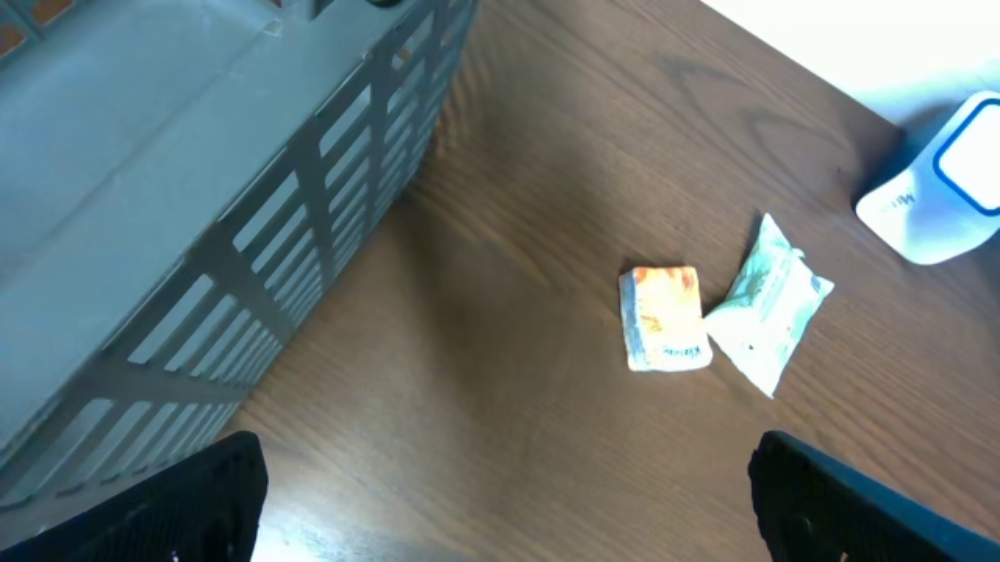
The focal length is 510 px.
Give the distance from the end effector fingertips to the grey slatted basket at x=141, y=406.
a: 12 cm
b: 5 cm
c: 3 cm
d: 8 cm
a: 12 cm
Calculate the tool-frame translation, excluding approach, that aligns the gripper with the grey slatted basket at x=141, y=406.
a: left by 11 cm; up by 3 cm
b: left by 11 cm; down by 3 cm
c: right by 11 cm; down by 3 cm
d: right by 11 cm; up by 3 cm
b: left by 11 cm; down by 3 cm
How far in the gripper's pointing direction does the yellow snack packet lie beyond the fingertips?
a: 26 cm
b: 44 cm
a: 26 cm
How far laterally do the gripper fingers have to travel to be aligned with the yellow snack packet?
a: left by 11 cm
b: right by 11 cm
b: right by 11 cm
